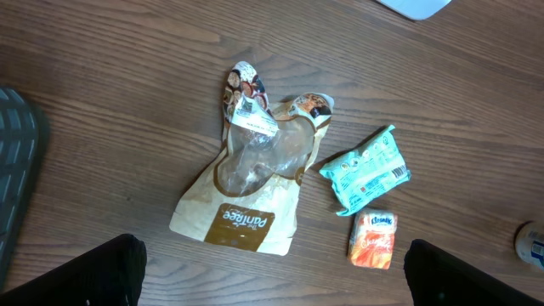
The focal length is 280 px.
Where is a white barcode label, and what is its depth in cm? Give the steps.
Position in the image: (250, 117)
Endpoints: (236, 109), (276, 124)
Size in pixels = √((276 − 236)² + (124 − 109)²) = 43 px
Actual size ≈ 4.6 cm
Distance from the camera = focal length × actual size ÷ size in pixels = 280 × 4.6 ÷ 43 = 30.0 cm
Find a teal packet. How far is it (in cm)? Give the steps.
Position in the image: (367, 171)
Endpoints: (353, 149), (380, 194)
Size in pixels = √((380 − 353)² + (194 − 149)²) = 52 px
Actual size ≈ 6.9 cm
Distance from the camera = focal length × actual size ÷ size in pixels = 280 × 6.9 ÷ 52 = 37.2 cm
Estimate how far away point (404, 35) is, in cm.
37.5
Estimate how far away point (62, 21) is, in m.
0.303
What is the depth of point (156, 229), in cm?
33.7
